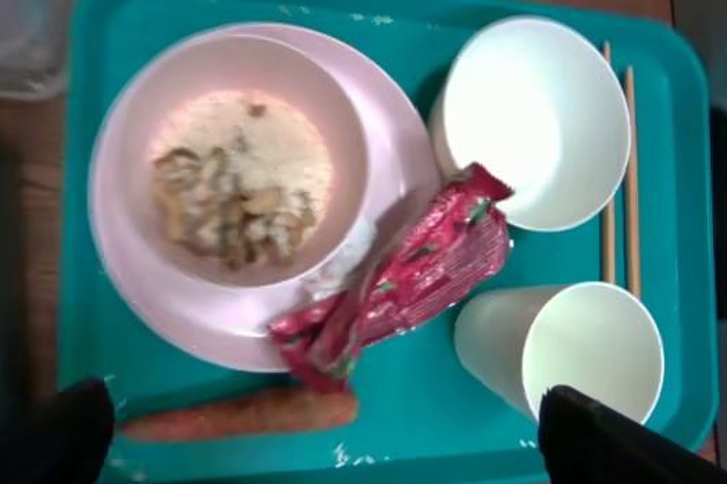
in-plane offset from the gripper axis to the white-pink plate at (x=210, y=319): Left by 6.1 cm, then down by 6.7 cm.
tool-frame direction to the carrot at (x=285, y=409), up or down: Down.
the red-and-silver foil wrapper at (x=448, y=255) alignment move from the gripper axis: Right by 5.7 cm, then down by 2.6 cm.
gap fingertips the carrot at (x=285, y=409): 15.0 cm.
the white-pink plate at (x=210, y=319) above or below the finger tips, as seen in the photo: Above.
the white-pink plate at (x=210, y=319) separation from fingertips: 15.3 cm.
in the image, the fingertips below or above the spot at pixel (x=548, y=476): Above.
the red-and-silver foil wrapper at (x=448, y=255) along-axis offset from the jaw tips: 11.7 cm.
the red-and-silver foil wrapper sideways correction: Right by 5.7 cm.
